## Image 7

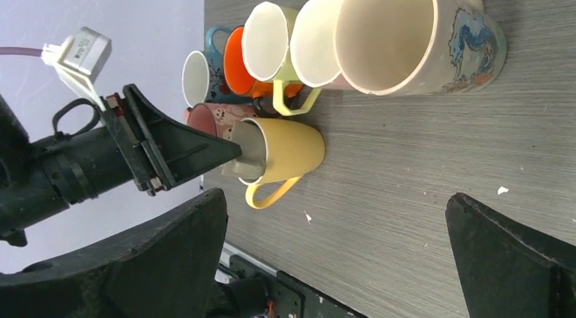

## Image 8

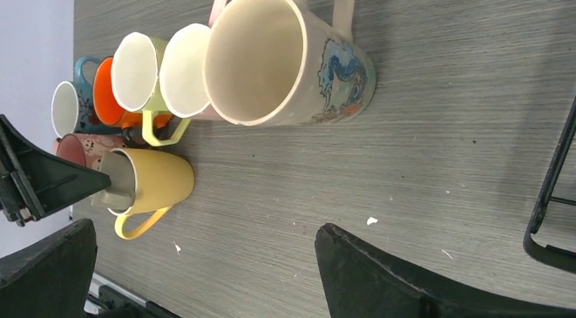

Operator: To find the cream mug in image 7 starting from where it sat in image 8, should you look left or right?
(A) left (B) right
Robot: (B) right
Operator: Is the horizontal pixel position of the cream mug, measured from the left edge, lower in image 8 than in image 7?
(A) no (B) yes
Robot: (B) yes
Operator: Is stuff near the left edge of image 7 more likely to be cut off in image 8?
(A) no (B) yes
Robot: (B) yes
